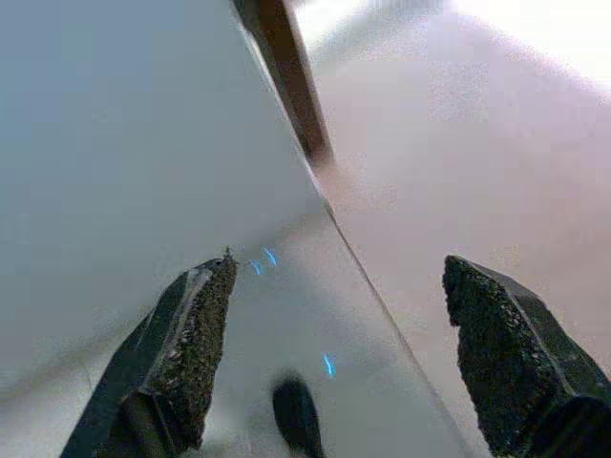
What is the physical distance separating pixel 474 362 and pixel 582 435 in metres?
0.03

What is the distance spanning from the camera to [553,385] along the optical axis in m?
0.07

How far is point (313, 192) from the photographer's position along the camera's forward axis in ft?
2.40

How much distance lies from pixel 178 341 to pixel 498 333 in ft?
0.22

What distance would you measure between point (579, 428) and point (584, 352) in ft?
0.05

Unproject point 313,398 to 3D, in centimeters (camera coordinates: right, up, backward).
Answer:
(1.3, -32.3, -71.3)

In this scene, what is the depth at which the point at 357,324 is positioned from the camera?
760 mm

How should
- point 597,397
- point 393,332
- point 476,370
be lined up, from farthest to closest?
point 393,332 > point 476,370 > point 597,397

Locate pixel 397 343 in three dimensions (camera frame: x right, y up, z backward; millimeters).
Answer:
(173, -227, -733)

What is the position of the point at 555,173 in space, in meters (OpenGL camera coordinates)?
(0.535, 0.110, -0.827)

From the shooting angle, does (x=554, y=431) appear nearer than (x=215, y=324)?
Yes

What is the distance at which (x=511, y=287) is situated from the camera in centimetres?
8.8

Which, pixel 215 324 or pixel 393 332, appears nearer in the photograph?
pixel 215 324

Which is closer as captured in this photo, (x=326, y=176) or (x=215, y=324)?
(x=215, y=324)

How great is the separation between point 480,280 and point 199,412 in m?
0.07

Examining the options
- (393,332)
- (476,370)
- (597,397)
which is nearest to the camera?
(597,397)

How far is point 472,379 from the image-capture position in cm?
9.5

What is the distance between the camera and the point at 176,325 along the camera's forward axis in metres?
0.08

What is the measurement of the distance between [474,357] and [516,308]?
0.02 metres

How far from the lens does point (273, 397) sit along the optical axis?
2.360 feet

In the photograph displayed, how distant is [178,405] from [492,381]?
0.221 ft

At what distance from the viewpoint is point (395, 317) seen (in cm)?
74.7

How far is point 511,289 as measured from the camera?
87 millimetres
